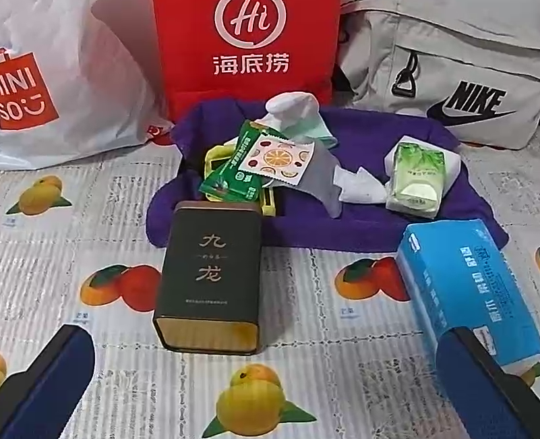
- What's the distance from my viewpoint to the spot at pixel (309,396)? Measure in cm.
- About 31.4 cm.
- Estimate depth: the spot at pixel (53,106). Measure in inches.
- About 15.7 in.
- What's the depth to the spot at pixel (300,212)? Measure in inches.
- About 17.0 in.
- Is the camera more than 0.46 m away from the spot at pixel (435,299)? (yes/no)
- No.
